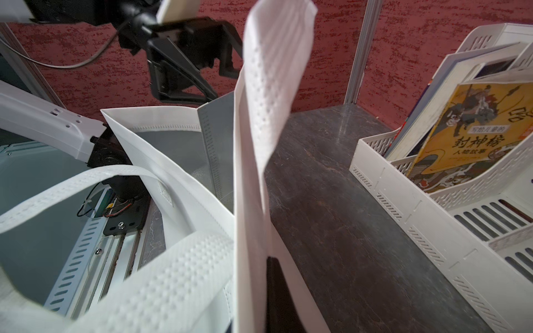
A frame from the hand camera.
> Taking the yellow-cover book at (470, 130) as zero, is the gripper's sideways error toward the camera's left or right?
Left
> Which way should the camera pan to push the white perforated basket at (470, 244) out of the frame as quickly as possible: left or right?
Left
